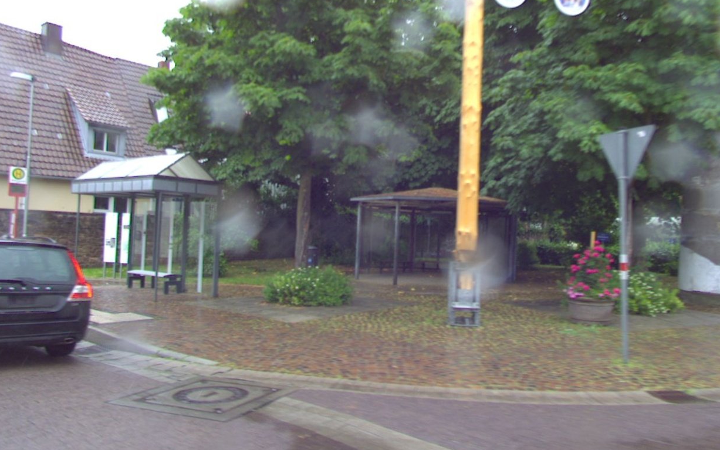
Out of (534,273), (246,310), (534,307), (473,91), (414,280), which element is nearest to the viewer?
(473,91)

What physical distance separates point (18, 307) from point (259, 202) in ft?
66.6

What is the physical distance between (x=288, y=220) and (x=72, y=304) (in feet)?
66.9

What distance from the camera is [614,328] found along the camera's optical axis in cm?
964

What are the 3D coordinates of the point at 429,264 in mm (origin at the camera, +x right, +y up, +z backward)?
(2822, -1568, -23448)

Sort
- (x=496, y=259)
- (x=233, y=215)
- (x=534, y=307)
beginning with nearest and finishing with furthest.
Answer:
(x=534, y=307)
(x=496, y=259)
(x=233, y=215)

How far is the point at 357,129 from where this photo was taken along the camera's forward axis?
36.9 feet

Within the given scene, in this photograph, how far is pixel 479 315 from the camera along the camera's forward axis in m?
10.4

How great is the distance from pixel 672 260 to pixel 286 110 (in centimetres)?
1912

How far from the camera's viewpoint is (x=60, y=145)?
25.0 meters

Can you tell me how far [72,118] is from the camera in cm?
2631

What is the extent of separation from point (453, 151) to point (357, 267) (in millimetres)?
5724

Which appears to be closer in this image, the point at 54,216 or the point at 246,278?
the point at 246,278

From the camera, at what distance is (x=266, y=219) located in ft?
87.5

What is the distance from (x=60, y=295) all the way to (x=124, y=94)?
25218 millimetres

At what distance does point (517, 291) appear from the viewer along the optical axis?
15.2 meters

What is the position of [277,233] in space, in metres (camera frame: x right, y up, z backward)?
(-3.77, -0.39, -27.05)

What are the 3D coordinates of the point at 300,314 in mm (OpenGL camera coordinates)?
(-1165, -1705, -11474)

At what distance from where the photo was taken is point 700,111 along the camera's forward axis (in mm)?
9708

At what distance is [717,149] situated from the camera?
10.6 metres

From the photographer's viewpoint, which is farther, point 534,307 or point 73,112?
point 73,112

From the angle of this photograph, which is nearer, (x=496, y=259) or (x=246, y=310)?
(x=246, y=310)

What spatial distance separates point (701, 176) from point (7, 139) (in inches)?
947
